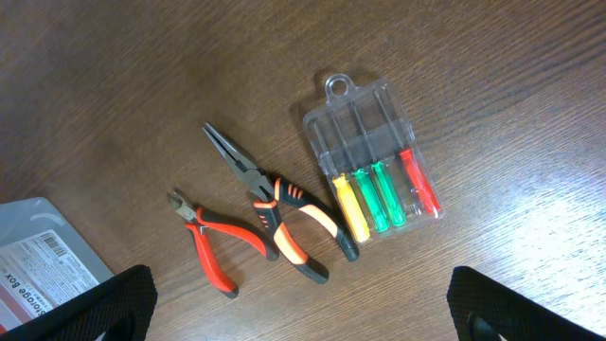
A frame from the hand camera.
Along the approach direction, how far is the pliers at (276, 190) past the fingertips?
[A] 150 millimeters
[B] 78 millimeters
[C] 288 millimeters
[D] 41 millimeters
A
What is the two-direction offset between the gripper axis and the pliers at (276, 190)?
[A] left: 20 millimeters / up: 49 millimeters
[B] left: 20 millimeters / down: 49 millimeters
B
